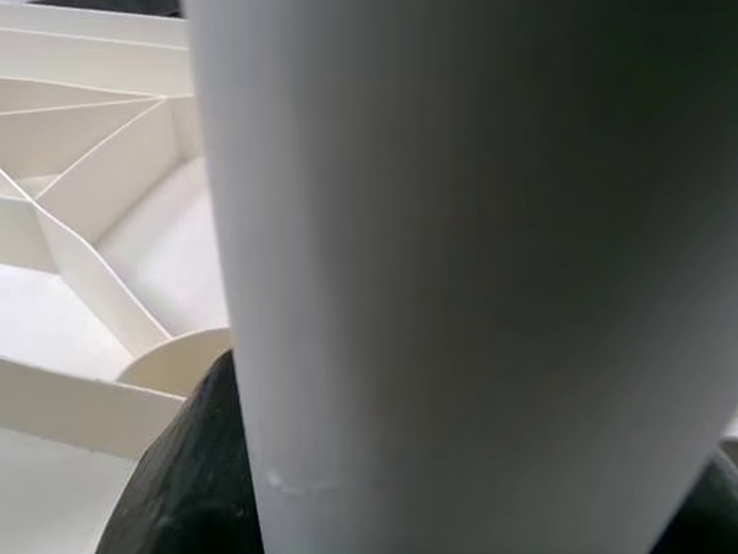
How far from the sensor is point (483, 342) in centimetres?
5.3

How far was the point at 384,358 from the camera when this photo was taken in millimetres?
56

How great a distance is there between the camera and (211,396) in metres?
0.07

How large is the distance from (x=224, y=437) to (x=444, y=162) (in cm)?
3.8

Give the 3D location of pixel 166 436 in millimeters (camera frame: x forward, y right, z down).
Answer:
(66, -23, 18)

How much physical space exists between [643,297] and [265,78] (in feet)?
0.12

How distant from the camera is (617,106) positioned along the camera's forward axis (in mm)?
43

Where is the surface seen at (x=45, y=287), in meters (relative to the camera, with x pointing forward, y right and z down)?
(0.223, -0.125, 0.004)

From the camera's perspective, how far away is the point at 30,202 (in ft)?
0.70

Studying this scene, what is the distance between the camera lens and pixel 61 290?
0.725 ft

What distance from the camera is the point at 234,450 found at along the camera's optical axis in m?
0.06

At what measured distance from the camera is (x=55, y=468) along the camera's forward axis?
167 mm

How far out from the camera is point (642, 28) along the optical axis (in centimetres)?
4.2

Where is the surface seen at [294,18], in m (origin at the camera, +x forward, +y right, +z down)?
(0.047, -0.006, -0.021)
